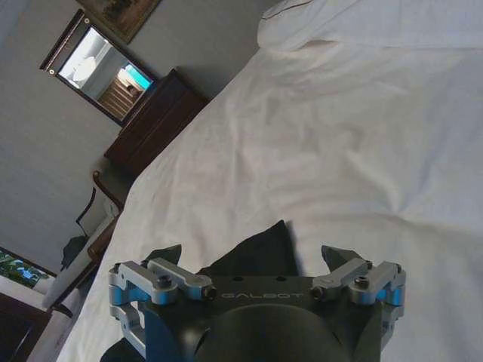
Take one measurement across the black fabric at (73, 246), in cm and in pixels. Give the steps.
Physical size ≈ 43.6 cm
Edge pixels: (61, 263), (82, 236)
Apparent size = √((82 − 61)² + (263 − 236)²) = 34 px
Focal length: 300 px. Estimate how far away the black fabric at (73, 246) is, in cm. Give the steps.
Depth = focal length × physical size ÷ apparent size = 300 × 43.6 ÷ 34 = 384.7 cm
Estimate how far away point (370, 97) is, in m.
0.435
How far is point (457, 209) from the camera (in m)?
0.236
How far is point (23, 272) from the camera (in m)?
4.776
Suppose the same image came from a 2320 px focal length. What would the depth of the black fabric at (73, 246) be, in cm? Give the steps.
Depth = focal length × physical size ÷ apparent size = 2320 × 43.6 ÷ 34 = 2975.1 cm
